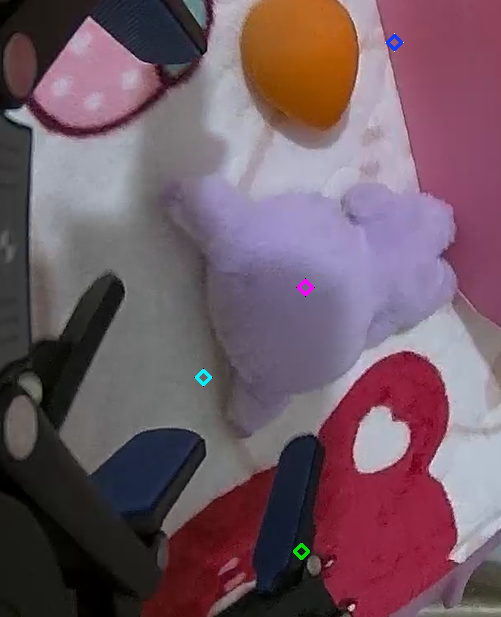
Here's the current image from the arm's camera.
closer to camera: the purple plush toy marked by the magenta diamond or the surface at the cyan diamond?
I'd say the purple plush toy marked by the magenta diamond.
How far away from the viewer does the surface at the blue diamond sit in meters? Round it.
Roughly 0.21 metres from the viewpoint.
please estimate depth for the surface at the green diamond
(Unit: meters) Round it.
Depth: 0.19 metres.
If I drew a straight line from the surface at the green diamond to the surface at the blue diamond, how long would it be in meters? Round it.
About 0.19 metres apart.
